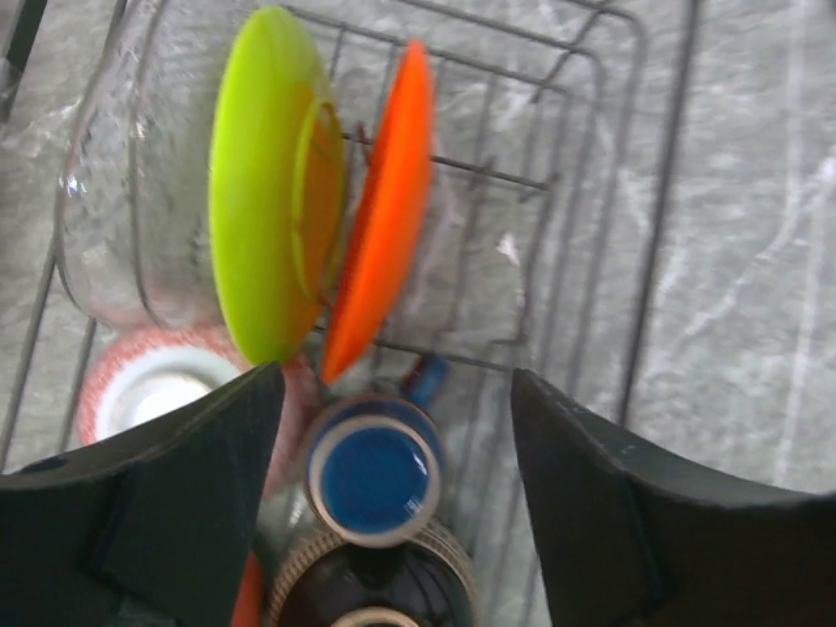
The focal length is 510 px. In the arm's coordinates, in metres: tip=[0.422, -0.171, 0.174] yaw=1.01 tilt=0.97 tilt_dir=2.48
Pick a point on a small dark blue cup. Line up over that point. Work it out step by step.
Small dark blue cup: pixel (372, 477)
Where the gripper would land: (371, 367)
Gap right in the picture ≈ -0.003 m
Gap up in the picture ≈ -0.042 m
Picture right, in the arm's axes = (cos(yaw), sin(yaw)) = (cos(1.01), sin(1.01)) = (0.532, 0.847)
Picture up, in the arm's axes = (-sin(yaw), cos(yaw)) = (-0.847, 0.532)
Move = gap right * picture right + gap up * picture up = -0.003 * (0.532, 0.847) + (-0.042) * (-0.847, 0.532) = (0.034, -0.025) m
Goal = tip + move = (0.422, -0.171) + (0.034, -0.025) = (0.456, -0.196) m
Length of the move = sqrt(0.034^2 + (-0.025)^2) = 0.042 m
Lined up before moving (within 0.02 m)? 0.042 >= 0.02, so no
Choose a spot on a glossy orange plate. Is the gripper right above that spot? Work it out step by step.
Glossy orange plate: pixel (385, 216)
Where the gripper would land: (371, 367)
Gap right in the picture ≈ -0.003 m
Gap up in the picture ≈ 0.050 m
Picture right, in the arm's axes = (cos(yaw), sin(yaw)) = (cos(1.01), sin(1.01)) = (0.532, 0.847)
Picture up, in the arm's axes = (-sin(yaw), cos(yaw)) = (-0.847, 0.532)
Move = gap right * picture right + gap up * picture up = -0.003 * (0.532, 0.847) + 0.050 * (-0.847, 0.532) = (-0.044, 0.024) m
Goal = tip + move = (0.422, -0.171) + (-0.044, 0.024) = (0.378, -0.147) m
Length of the move = sqrt((-0.044)^2 + 0.024^2) = 0.050 m
Lined up (within 0.02 m)? 0.050 >= 0.02, so no
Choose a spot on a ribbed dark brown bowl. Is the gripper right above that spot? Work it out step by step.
Ribbed dark brown bowl: pixel (370, 604)
Where the gripper would land: (371, 367)
Gap right in the picture ≈ -0.003 m
Gap up in the picture ≈ -0.102 m
Picture right, in the arm's axes = (cos(yaw), sin(yaw)) = (cos(1.01), sin(1.01)) = (0.532, 0.847)
Picture up, in the arm's axes = (-sin(yaw), cos(yaw)) = (-0.847, 0.532)
Move = gap right * picture right + gap up * picture up = -0.003 * (0.532, 0.847) + (-0.102) * (-0.847, 0.532) = (0.085, -0.057) m
Goal = tip + move = (0.422, -0.171) + (0.085, -0.057) = (0.507, -0.228) m
Length of the move = sqrt(0.085^2 + (-0.057)^2) = 0.102 m
Lined up (within 0.02 m)? 0.102 >= 0.02, so no
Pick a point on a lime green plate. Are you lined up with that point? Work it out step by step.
Lime green plate: pixel (261, 183)
Where the gripper would land: (371, 367)
Gap right in the picture ≈ -0.044 m
Gap up in the picture ≈ 0.062 m
Picture right, in the arm's axes = (cos(yaw), sin(yaw)) = (cos(1.01), sin(1.01)) = (0.532, 0.847)
Picture up, in the arm's axes = (-sin(yaw), cos(yaw)) = (-0.847, 0.532)
Move = gap right * picture right + gap up * picture up = -0.044 * (0.532, 0.847) + 0.062 * (-0.847, 0.532) = (-0.076, -0.004) m
Goal = tip + move = (0.422, -0.171) + (-0.076, -0.004) = (0.346, -0.175) m
Length of the move = sqrt((-0.076)^2 + (-0.004)^2) = 0.076 m
Lined up (within 0.02 m)? 0.076 >= 0.02, so no
